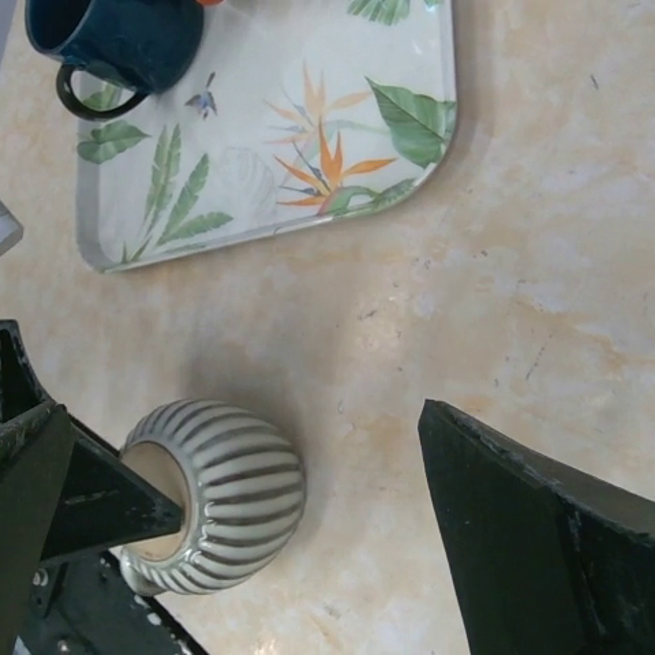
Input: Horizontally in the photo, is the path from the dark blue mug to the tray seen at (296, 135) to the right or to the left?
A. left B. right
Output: B. right
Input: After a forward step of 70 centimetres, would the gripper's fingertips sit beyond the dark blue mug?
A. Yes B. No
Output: A. Yes
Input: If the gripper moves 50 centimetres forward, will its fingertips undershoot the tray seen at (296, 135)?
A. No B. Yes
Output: A. No
